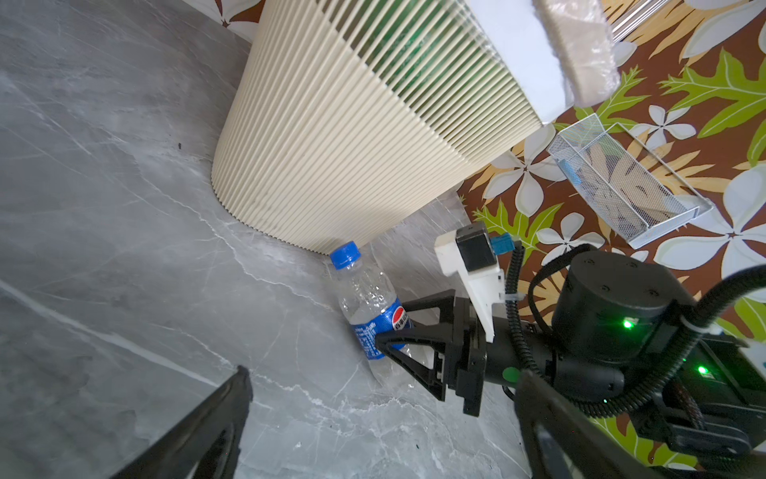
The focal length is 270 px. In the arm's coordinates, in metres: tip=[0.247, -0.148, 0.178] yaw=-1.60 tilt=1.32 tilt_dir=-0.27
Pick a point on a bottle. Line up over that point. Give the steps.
Bottle: at (371, 305)
Going straight down, the gripper lands at: (212, 452)
Error right in the picture ≈ 0.090 m
Error up in the picture ≈ 0.115 m
Picture right, in the arm's axes = (cos(yaw), sin(yaw)) = (cos(-1.60), sin(-1.60)) = (-0.029, -1.000)
Picture up, in the arm's axes = (-sin(yaw), cos(yaw)) = (1.000, -0.029)
Move = error right × picture right + error up × picture up = 0.090 × (-0.029, -1.000) + 0.115 × (1.000, -0.029) = (0.112, -0.093) m
New position = tip + move = (0.247, -0.148) + (0.112, -0.093) = (0.359, -0.241) m
Distance to move = √(0.112² + (-0.093)²) = 0.146 m
Lined up before the move (within 0.02 m)? 0.146 ≥ 0.02, so no
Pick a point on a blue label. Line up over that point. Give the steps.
Blue label: at (395, 320)
Going straight down, the gripper lands at: (212, 452)
Error right in the picture ≈ 0.115 m
Error up in the picture ≈ 0.104 m
Picture right, in the arm's axes = (cos(yaw), sin(yaw)) = (cos(-1.60), sin(-1.60)) = (-0.029, -1.000)
Picture up, in the arm's axes = (-sin(yaw), cos(yaw)) = (1.000, -0.029)
Move = error right × picture right + error up × picture up = 0.115 × (-0.029, -1.000) + 0.104 × (1.000, -0.029) = (0.101, -0.118) m
New position = tip + move = (0.247, -0.148) + (0.101, -0.118) = (0.348, -0.266) m
Distance to move = √(0.101² + (-0.118)²) = 0.155 m
Lined up before the move (within 0.02 m)? 0.155 ≥ 0.02, so no
